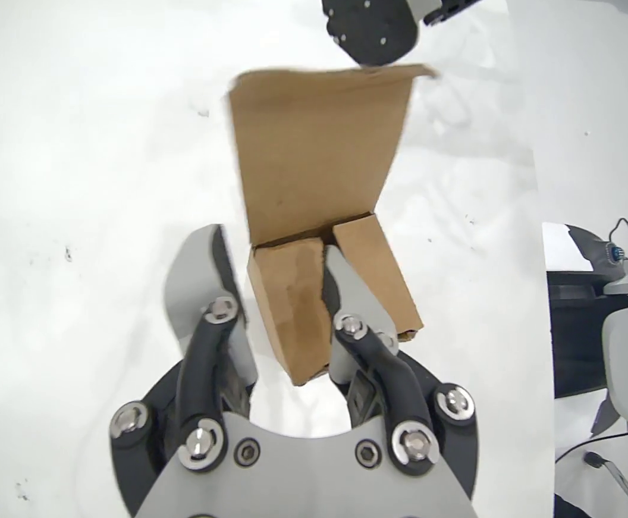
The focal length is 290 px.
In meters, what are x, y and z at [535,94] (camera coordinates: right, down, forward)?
(1.079, -0.799, 1.329)

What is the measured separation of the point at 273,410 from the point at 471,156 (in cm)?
31.7

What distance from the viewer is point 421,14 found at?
12.9 centimetres

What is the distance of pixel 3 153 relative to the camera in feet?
0.672

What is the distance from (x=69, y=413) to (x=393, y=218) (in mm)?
304

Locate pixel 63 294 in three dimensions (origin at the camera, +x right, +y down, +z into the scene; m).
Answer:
(-0.188, 0.027, 0.202)

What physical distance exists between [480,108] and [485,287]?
0.670ft

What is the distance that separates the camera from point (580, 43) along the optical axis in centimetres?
150.6

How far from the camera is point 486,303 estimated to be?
28.1 centimetres

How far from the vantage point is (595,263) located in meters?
0.757

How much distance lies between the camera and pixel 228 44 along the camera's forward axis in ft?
0.865

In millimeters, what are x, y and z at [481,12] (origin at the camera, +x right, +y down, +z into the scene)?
(218, -320, 347)

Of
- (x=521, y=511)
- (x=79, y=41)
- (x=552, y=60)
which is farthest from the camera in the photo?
(x=552, y=60)

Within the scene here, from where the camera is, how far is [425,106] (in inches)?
11.89

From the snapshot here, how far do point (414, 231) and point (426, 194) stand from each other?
0.135 feet

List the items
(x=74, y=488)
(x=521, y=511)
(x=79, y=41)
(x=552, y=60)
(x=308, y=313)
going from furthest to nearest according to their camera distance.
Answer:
(x=552, y=60)
(x=521, y=511)
(x=79, y=41)
(x=74, y=488)
(x=308, y=313)

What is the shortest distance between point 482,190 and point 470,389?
0.200m

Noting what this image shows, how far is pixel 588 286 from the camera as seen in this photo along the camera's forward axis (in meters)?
0.756

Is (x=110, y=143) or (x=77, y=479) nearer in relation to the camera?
(x=77, y=479)

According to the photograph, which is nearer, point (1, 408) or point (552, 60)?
point (1, 408)

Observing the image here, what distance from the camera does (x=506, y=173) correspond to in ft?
1.024

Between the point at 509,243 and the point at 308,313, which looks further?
the point at 509,243

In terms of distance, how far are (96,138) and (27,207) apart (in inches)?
2.97
